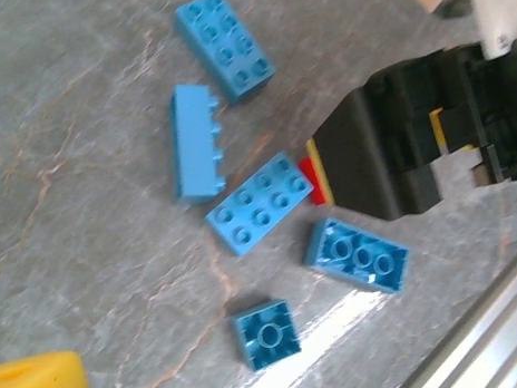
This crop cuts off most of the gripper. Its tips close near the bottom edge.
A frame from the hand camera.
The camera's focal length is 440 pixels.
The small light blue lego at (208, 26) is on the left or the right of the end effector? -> left
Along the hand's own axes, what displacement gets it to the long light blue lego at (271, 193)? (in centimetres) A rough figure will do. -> left by 2 cm, down by 4 cm, forward by 18 cm
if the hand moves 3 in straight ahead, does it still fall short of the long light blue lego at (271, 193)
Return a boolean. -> true
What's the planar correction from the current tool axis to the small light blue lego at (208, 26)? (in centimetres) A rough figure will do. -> left by 6 cm, up by 6 cm
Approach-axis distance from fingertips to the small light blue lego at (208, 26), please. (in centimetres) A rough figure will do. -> 22 cm
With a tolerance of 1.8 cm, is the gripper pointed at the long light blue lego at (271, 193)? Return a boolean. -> false
